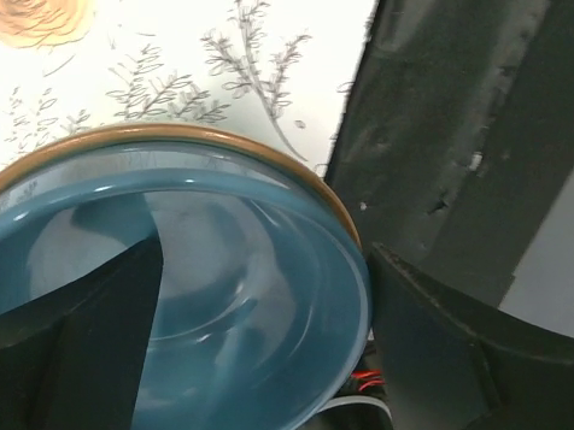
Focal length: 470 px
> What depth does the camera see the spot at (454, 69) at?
7.2 inches from the camera.
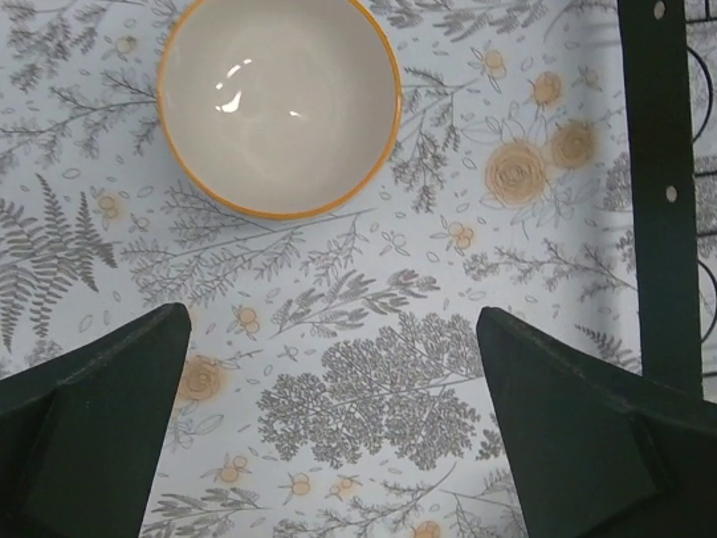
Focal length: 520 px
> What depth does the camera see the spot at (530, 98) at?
12.8 inches from the camera.
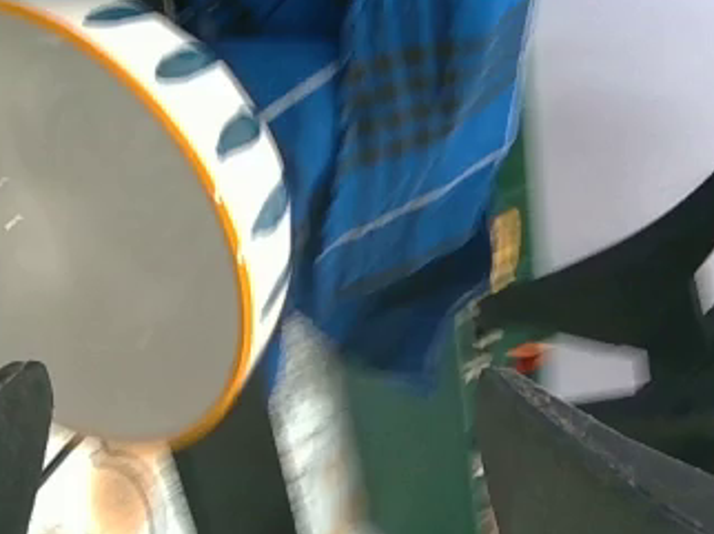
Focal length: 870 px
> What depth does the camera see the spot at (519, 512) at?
5.1 inches from the camera.
